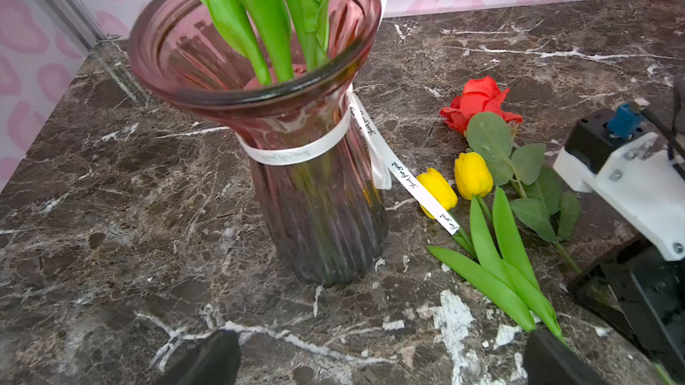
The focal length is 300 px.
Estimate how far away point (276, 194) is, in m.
0.175
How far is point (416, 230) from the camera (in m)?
0.303
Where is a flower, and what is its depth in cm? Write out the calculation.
Location: (481, 97)
Opposite edges: (440, 112), (504, 99)
Size in pixels = sqrt((504 - 440)**2 + (112 - 99)**2) = 65 px
True size ~ 7.3 cm
Depth = focal length * true size / size in pixels = 300 * 7.3 / 65 = 33.7 cm
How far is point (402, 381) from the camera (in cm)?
23.8
